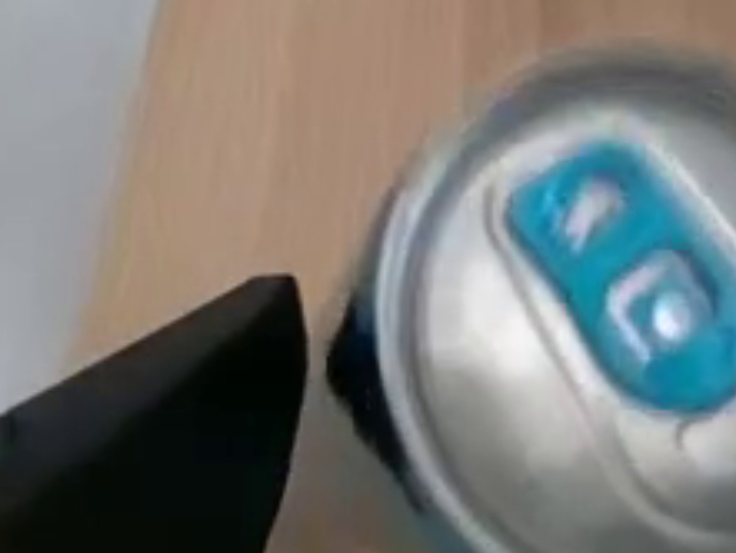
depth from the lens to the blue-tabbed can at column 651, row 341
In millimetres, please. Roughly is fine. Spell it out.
Ninety-two millimetres.
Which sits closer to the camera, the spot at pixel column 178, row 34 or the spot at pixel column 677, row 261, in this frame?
The spot at pixel column 677, row 261.
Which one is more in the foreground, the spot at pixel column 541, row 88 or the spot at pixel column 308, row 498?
The spot at pixel column 541, row 88.
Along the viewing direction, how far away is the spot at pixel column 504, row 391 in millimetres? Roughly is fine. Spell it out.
Ninety-one millimetres.
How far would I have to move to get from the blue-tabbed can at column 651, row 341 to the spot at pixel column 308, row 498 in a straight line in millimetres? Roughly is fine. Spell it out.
One hundred thirty-one millimetres.
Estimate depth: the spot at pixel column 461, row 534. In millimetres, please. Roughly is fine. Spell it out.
Eighty-eight millimetres.
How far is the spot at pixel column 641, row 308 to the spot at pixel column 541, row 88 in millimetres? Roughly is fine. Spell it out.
Twenty-two millimetres.
